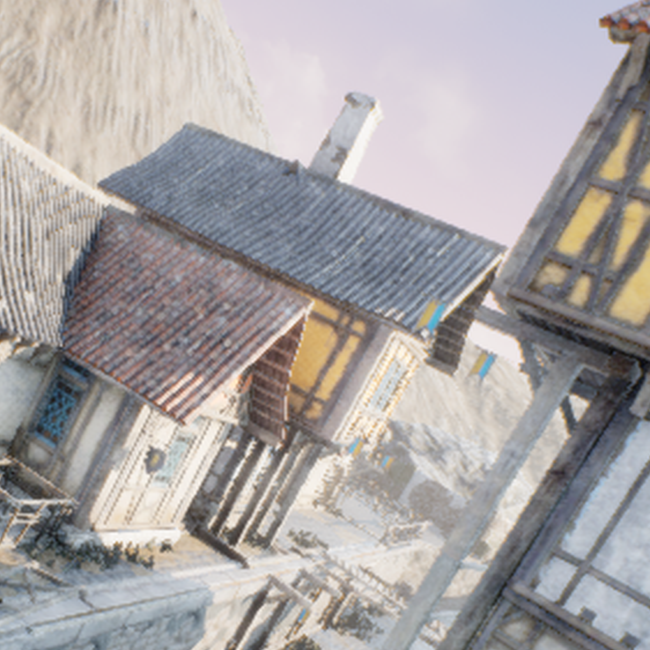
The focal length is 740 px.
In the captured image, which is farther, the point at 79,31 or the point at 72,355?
the point at 79,31

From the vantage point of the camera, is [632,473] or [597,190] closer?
[632,473]

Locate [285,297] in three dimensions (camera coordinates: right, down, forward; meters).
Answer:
(-0.88, -0.44, 15.31)

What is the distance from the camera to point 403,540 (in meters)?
35.7

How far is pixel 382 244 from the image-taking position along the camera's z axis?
20.0m

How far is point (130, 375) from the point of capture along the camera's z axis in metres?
13.4

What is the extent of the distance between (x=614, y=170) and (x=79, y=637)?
9.63 m

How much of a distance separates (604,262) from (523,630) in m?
4.26

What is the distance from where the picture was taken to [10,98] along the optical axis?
234 ft

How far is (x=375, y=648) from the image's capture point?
28542 millimetres

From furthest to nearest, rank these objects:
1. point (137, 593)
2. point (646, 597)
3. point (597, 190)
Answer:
point (137, 593) → point (597, 190) → point (646, 597)

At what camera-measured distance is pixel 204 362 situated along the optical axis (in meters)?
13.9

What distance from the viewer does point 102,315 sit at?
14553mm

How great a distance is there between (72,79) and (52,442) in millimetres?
72948

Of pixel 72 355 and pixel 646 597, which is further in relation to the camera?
pixel 72 355

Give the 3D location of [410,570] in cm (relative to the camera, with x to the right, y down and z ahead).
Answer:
(465, 1366, 4029)

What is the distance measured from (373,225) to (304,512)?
14732 millimetres

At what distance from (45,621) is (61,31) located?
83.2 m

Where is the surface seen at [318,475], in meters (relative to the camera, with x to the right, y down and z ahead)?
(-0.37, 6.45, 30.92)

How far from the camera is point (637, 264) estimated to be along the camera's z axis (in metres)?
8.98

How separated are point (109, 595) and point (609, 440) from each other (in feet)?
26.6

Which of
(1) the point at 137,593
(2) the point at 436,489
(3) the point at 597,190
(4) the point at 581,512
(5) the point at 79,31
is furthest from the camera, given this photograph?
(5) the point at 79,31

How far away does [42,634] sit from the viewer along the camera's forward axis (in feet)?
31.6
